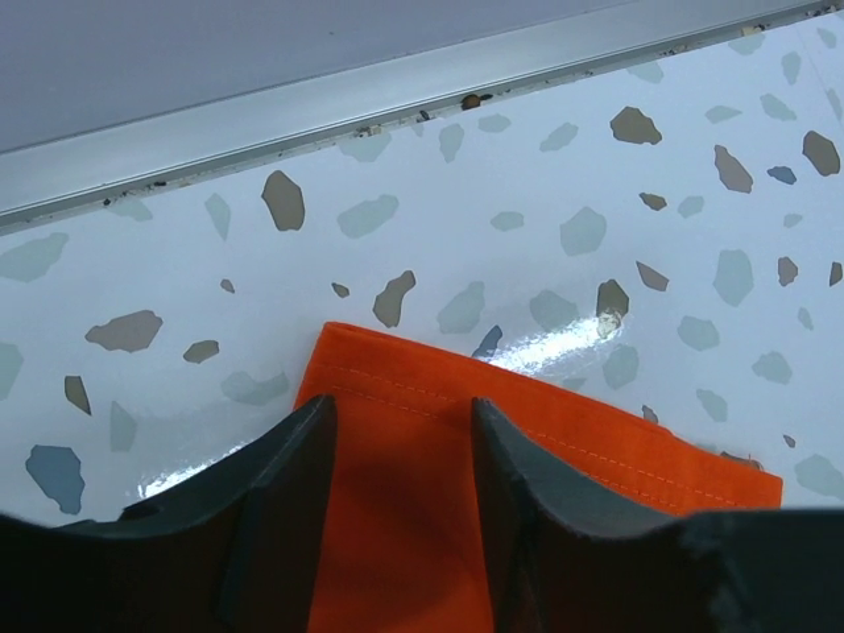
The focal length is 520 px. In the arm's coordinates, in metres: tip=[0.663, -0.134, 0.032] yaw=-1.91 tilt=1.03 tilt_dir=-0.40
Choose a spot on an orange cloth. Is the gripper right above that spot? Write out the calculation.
Orange cloth: pixel (402, 554)
Where the gripper would land: (401, 406)
Offset right in the image ≈ 0.000 m
Offset up in the image ≈ -0.043 m
Image right, in the arm's axes = (cos(yaw), sin(yaw)) = (cos(-1.91), sin(-1.91)) = (-0.333, -0.943)
Image up, in the arm's axes = (-sin(yaw), cos(yaw)) = (0.943, -0.333)
Move = offset right · image right + offset up · image up = 0.000 · (-0.333, -0.943) + (-0.043) · (0.943, -0.333) = (-0.041, 0.014) m
Goal = tip + move = (0.663, -0.134) + (-0.041, 0.014) = (0.622, -0.120) m
Distance to move = √((-0.041)² + 0.014²) = 0.043 m
Lined up (within 0.02 m)? 0.043 ≥ 0.02, so no
